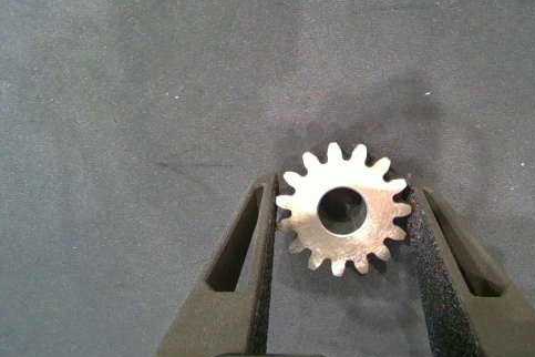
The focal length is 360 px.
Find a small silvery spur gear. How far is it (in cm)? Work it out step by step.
Location: (343, 207)
Edge pixels: (338, 146), (348, 260)
Apparent span = sqrt((348 - 338)**2 + (260 - 146)**2) = 114 px
Actual span ~ 3.7 cm
Distance from the camera = focal length * actual span / apparent span = 360 * 3.7 / 114 = 11.7 cm
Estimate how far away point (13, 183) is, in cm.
13.8
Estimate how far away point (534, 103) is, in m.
0.124
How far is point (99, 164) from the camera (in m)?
0.135
